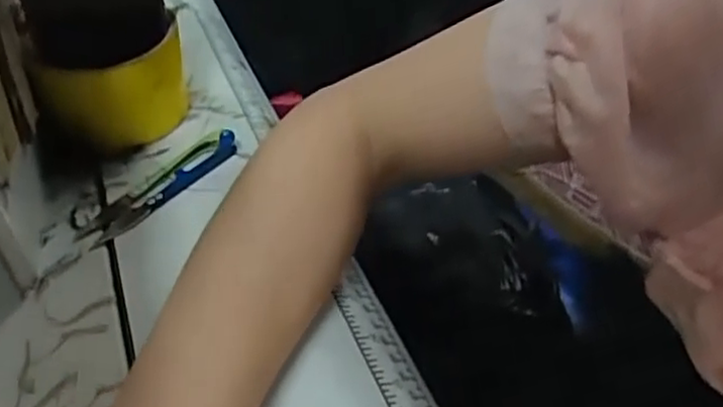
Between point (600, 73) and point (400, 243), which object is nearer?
point (600, 73)

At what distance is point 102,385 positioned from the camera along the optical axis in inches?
11.25

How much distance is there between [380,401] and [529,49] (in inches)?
5.85

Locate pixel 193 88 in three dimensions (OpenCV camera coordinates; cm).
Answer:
(-10.9, -7.5, 45.2)

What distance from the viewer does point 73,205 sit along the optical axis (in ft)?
1.217

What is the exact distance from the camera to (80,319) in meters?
0.313

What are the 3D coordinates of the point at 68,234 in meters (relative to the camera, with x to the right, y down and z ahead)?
(-0.152, 0.016, 0.356)

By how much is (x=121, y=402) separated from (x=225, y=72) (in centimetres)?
28.8

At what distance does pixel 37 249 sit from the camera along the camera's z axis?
0.345m

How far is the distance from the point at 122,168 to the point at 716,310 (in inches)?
11.72

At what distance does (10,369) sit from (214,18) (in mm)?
342

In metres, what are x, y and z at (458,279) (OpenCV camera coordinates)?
(0.084, 0.066, 0.630)

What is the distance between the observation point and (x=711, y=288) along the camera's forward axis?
0.936 feet

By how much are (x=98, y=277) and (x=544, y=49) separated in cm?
22.5

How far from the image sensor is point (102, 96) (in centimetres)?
38.3

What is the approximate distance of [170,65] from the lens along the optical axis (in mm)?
399

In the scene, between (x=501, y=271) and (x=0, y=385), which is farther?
(x=501, y=271)

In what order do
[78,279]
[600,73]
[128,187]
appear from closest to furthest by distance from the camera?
[600,73] → [78,279] → [128,187]

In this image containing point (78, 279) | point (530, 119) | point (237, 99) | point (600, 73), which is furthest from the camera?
point (237, 99)

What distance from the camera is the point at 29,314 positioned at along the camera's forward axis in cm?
31.6

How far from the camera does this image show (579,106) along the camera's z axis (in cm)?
25.5

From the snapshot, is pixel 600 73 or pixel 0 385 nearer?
pixel 600 73

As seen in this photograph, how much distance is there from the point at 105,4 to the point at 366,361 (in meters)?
0.428
